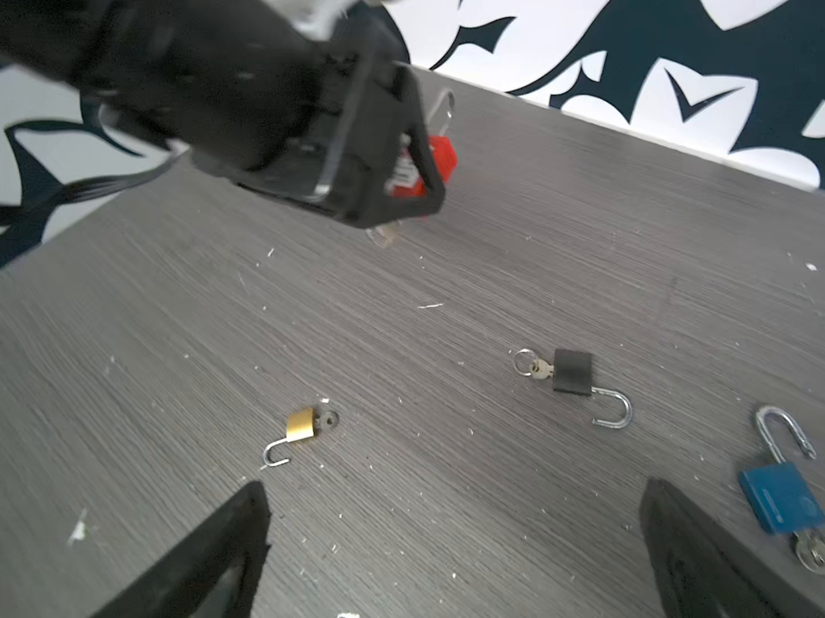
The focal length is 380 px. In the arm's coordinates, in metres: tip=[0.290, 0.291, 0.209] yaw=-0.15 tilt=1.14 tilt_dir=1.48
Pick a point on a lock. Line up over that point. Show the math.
Lock: at (788, 512)
Going straight down, the gripper lands at: (491, 565)
Gap right in the image ≈ 0.189 m
Gap up in the image ≈ 0.022 m
Image right, in the arm's axes = (cos(yaw), sin(yaw)) = (cos(-0.15), sin(-0.15)) = (0.989, -0.149)
Image up, in the arm's axes = (-sin(yaw), cos(yaw)) = (0.149, 0.989)
Move = gap right × image right + gap up × image up = 0.189 × (0.989, -0.149) + 0.022 × (0.149, 0.989) = (0.190, -0.006) m
Target = tip + move = (0.290, 0.291) + (0.190, -0.006) = (0.480, 0.285) m
Distance to move = √(0.190² + (-0.006)²) = 0.190 m
Lined up already (within 0.02 m)? 0.190 ≥ 0.02, so no
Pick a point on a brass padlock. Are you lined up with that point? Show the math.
Brass padlock: at (307, 422)
Going straight down, the gripper lands at: (491, 565)
Gap right in the image ≈ -0.135 m
Gap up in the image ≈ 0.086 m
Image right, in the arm's axes = (cos(yaw), sin(yaw)) = (cos(-0.15), sin(-0.15)) = (0.989, -0.149)
Image up, in the arm's axes = (-sin(yaw), cos(yaw)) = (0.149, 0.989)
Move = gap right × image right + gap up × image up = -0.135 × (0.989, -0.149) + 0.086 × (0.149, 0.989) = (-0.121, 0.105) m
Target = tip + move = (0.290, 0.291) + (-0.121, 0.105) = (0.169, 0.396) m
Distance to move = √((-0.121)² + 0.105²) = 0.160 m
Lined up (within 0.02 m)? 0.160 ≥ 0.02, so no
